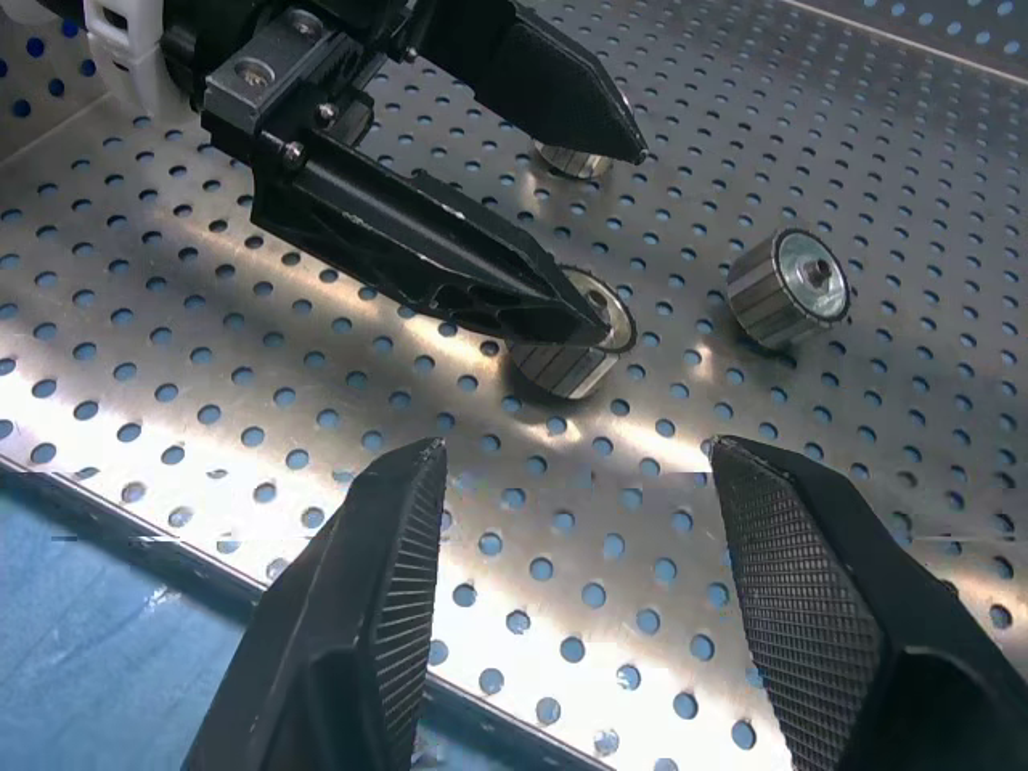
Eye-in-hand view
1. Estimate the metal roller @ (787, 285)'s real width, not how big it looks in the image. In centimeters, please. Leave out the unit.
4.5
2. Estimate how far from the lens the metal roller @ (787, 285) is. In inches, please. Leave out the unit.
8.7
